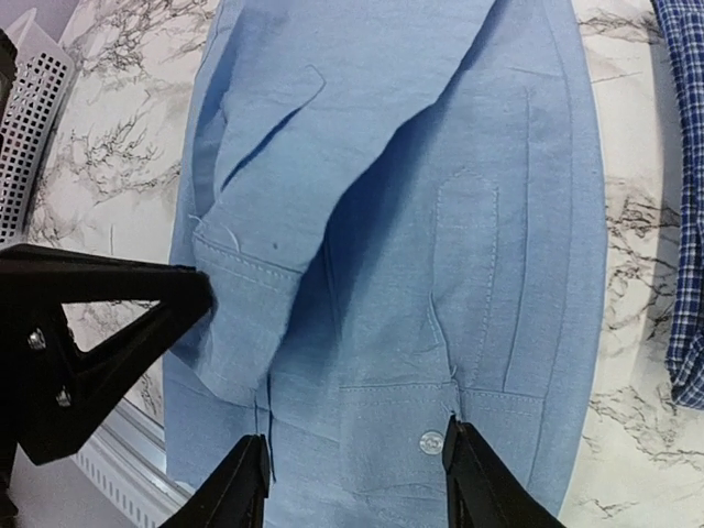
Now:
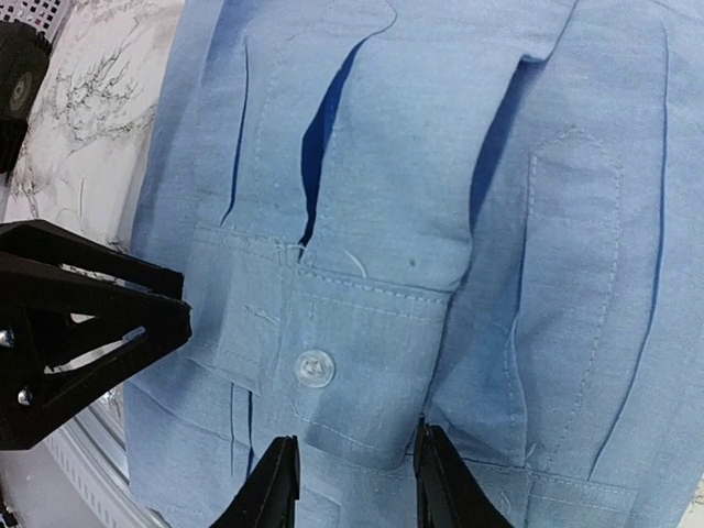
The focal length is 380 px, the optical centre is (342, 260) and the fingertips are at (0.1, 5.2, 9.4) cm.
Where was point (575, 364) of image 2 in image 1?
[476, 313]
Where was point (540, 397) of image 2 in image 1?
[456, 336]
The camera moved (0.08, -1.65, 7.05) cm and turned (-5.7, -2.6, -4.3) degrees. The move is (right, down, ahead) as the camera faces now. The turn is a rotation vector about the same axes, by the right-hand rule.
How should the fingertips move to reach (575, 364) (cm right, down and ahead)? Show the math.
In image 1: (476, 313)
Lens distortion: too large to triangulate
Depth ≈ 8.9 cm
Right of the camera ≈ 6.5 cm
Down from the camera ≈ 2.9 cm
From the fingertips = (right, down, depth) − fingertips = (6.5, 2.9, 8.9) − (0.1, 5.2, 9.4) = (6.4, -2.3, -0.5) cm
Between the fingers? no
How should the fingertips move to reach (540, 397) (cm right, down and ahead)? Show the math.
In image 1: (456, 336)
Lens distortion: too large to triangulate
Depth ≈ 9.2 cm
Right of the camera ≈ 5.6 cm
Down from the camera ≈ 3.8 cm
From the fingertips = (right, down, depth) − fingertips = (5.6, 3.8, 9.2) − (0.1, 5.2, 9.4) = (5.5, -1.4, -0.2) cm
Between the fingers? no
